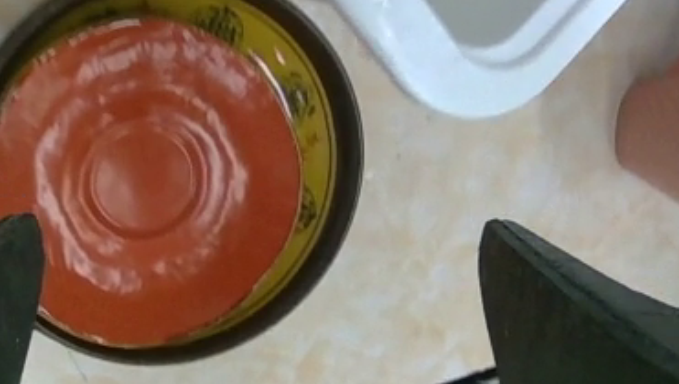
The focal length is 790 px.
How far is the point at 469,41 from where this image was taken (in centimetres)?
19.5

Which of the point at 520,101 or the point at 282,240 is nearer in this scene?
the point at 520,101

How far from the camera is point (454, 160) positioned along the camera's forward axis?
1.230ft

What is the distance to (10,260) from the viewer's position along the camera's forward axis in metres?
0.125

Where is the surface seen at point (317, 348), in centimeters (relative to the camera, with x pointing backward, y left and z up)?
(-36.4, 1.1, -7.0)

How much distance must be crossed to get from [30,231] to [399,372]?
0.276 meters

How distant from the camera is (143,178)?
0.283 meters

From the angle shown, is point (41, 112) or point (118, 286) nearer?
point (41, 112)

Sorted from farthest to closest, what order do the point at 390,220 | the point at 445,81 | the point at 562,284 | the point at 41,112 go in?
the point at 390,220, the point at 41,112, the point at 445,81, the point at 562,284

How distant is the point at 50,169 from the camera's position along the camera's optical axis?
0.862 ft

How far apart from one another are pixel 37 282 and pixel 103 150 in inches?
5.32

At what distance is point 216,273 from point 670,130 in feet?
0.724

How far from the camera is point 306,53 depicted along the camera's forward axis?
0.305 m

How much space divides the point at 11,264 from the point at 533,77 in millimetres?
129

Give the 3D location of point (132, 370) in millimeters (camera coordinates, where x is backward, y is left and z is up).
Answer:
(-324, 86, -73)

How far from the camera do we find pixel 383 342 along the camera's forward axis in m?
0.381

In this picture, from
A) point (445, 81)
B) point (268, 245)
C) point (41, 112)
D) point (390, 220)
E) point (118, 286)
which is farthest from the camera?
point (390, 220)

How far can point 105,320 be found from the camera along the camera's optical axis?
11.15 inches

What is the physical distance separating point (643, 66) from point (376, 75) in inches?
6.15

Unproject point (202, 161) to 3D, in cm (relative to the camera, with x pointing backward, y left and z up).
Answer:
(-29.1, 5.2, 1.1)

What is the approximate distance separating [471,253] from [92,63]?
21.1cm

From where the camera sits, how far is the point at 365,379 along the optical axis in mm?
381

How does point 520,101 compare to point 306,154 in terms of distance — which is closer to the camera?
point 520,101
